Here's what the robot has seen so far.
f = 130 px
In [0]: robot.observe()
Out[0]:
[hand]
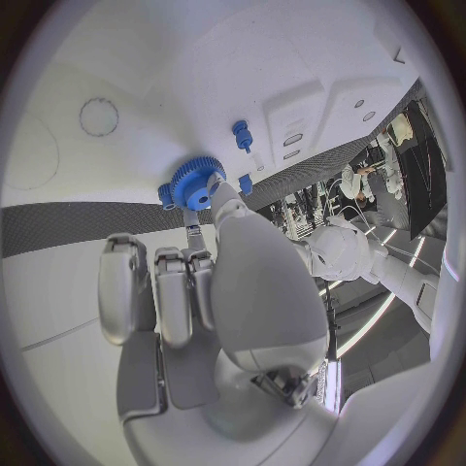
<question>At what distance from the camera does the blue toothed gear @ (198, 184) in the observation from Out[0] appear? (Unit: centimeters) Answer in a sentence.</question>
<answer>Relative to the camera, the blue toothed gear @ (198, 184) in the observation from Out[0] sits at a depth of 12.5 centimetres.</answer>
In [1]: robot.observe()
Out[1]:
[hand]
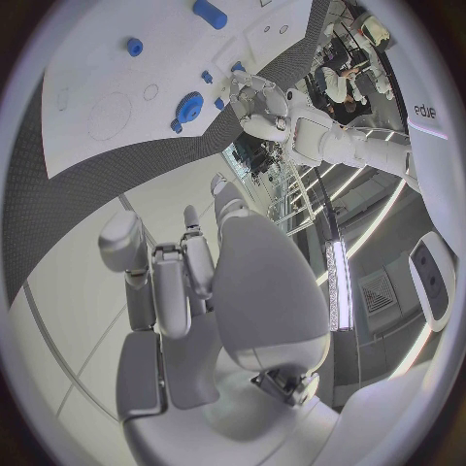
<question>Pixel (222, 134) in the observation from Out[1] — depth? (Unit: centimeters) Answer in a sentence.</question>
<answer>In camera coordinates, pixel (222, 134) in the observation from Out[1] has a depth of 52.4 centimetres.</answer>
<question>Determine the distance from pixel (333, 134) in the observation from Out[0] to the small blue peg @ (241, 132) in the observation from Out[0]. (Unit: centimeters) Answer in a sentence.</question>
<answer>The vector from pixel (333, 134) in the observation from Out[0] to the small blue peg @ (241, 132) in the observation from Out[0] has a length of 15.4 centimetres.</answer>
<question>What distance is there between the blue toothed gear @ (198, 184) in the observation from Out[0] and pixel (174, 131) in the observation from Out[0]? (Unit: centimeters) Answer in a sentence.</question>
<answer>The estimated distance from pixel (174, 131) in the observation from Out[0] to the blue toothed gear @ (198, 184) in the observation from Out[0] is 5.0 centimetres.</answer>
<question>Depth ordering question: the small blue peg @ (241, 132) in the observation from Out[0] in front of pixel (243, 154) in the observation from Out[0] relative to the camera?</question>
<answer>yes</answer>
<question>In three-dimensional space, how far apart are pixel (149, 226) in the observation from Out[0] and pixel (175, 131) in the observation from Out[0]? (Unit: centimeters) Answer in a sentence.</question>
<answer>Measured in 3D, the distance from pixel (149, 226) in the observation from Out[0] to pixel (175, 131) in the observation from Out[0] is 24.1 centimetres.</answer>
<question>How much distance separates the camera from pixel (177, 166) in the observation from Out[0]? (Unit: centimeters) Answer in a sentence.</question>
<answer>Seen from the camera, pixel (177, 166) in the observation from Out[0] lies at a depth of 12.0 centimetres.</answer>
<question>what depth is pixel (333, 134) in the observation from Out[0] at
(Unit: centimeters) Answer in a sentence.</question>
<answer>From where the picture was taken, pixel (333, 134) in the observation from Out[0] is about 13.4 centimetres away.</answer>
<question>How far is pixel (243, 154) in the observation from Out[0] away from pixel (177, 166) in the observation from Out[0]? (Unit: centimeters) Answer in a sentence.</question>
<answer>A straight line from pixel (243, 154) in the observation from Out[0] to pixel (177, 166) in the observation from Out[0] would be 7.8 centimetres long.</answer>
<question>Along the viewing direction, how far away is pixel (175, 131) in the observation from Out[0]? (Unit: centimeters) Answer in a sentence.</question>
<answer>The distance between the lens and pixel (175, 131) in the observation from Out[0] is 8.0 centimetres.</answer>
